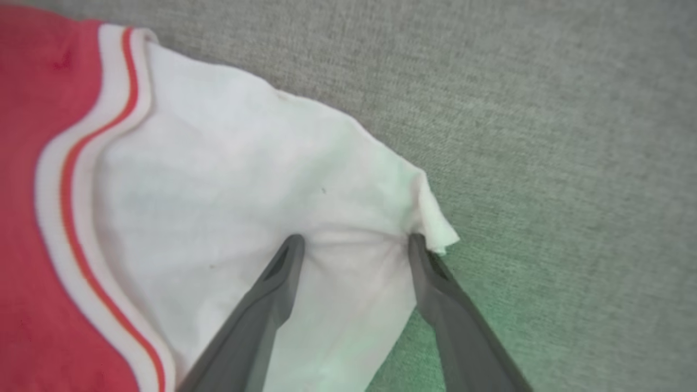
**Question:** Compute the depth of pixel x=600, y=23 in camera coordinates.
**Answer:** Pixel x=600, y=23 lies at roughly 3.5 inches from the camera.

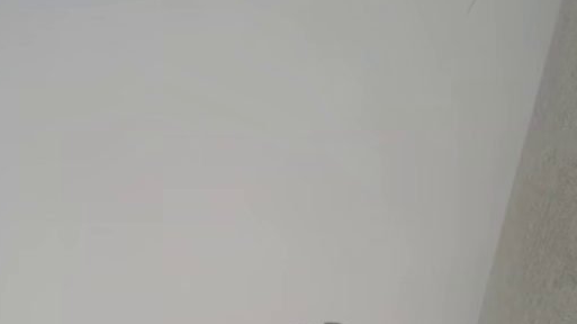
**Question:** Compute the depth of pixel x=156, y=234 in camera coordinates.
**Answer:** Pixel x=156, y=234 lies at roughly 25.7 inches from the camera.

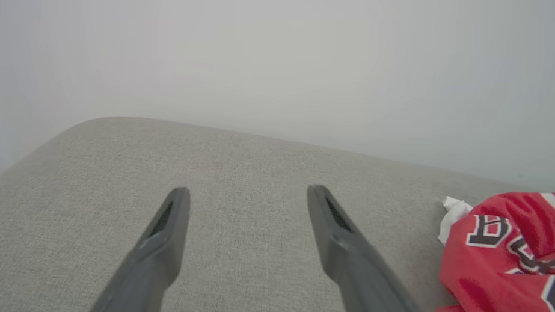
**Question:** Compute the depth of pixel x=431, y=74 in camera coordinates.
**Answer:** Pixel x=431, y=74 lies at roughly 23.7 inches from the camera.

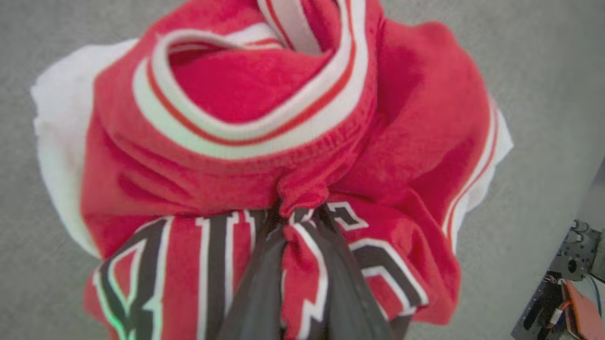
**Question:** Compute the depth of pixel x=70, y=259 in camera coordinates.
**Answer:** Pixel x=70, y=259 lies at roughly 4.7 inches from the camera.

